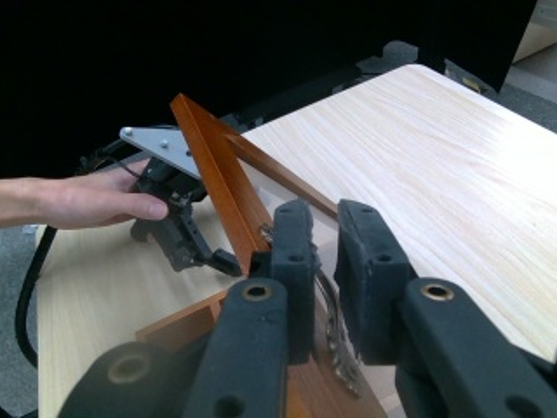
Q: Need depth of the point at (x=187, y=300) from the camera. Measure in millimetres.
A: 369 millimetres
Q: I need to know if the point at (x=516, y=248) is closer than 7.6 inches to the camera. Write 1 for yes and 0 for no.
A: 0
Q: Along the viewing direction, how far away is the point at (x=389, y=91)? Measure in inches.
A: 21.9 inches
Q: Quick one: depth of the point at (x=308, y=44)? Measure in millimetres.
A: 1222 millimetres
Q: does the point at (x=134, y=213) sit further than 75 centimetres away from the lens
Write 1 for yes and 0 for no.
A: 0
